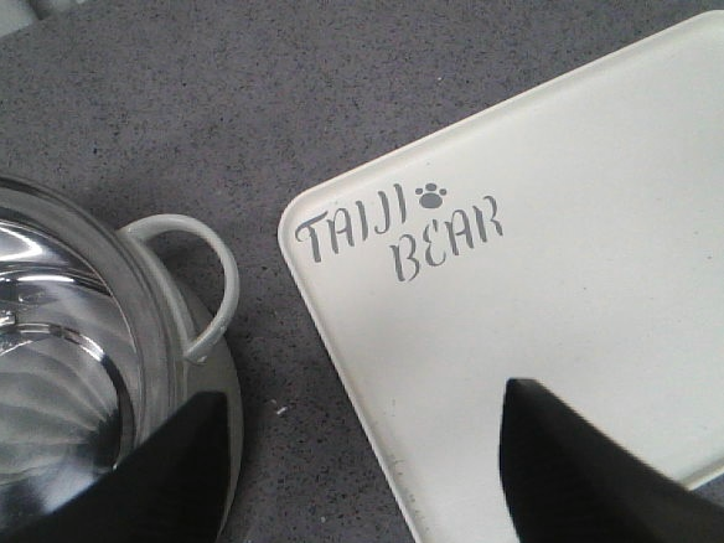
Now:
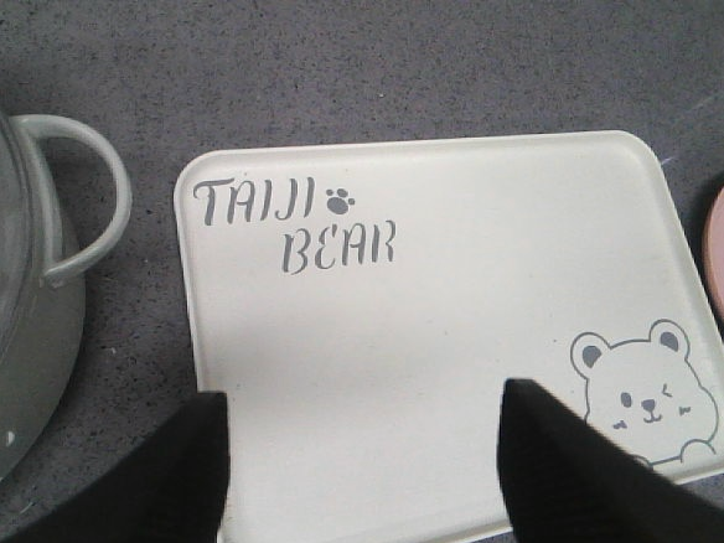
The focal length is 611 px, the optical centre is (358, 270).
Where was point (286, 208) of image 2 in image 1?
[384, 221]
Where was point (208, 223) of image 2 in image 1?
[318, 260]
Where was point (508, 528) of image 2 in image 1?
[723, 469]
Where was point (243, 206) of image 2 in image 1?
[343, 233]
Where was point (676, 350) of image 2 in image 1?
out of view
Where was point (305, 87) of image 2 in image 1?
[364, 101]
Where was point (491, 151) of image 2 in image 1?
[571, 88]
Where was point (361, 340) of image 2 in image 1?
[497, 322]
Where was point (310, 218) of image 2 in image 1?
[409, 222]
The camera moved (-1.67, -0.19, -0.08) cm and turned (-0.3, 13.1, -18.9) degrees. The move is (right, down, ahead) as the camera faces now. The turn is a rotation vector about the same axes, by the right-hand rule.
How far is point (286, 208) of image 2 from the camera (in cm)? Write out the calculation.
Same point in image 1: (384, 221)
Lens distortion: small
Without the rotation = (384, 221) rotated by (0.3, -13.1, 18.9) degrees = (261, 205)
Shift in x = 261 − 286 = -25 px
Pixels from centre = 261 − 358 = -97 px
Depth = (focal length × move right − pixels from centre × move ahead) ÷ shift = (611 × (-1.67) − (-97) × (-0.08)) ÷ (-25) = (-1020.37 − 7.76) ÷ (-25) = -1028.13 ÷ (-25) = 41.1 cm
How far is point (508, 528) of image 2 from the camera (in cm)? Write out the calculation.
Same point in image 1: (723, 469)
Lens distortion: small
Without the rotation = (723, 469) rotated by (0.3, -13.1, 18.9) degrees = (482, 525)
Shift in x = 482 − 508 = -26 px
Pixels from centre = 482 − 358 = 124 px
Depth = (focal length × move right − pixels from centre × move ahead) ÷ shift = (611 × (-1.67) − 124 × (-0.08)) ÷ (-26) = (-1020.37 − (-9.92)) ÷ (-26) = -1010.45 ÷ (-26) = 38.9 cm
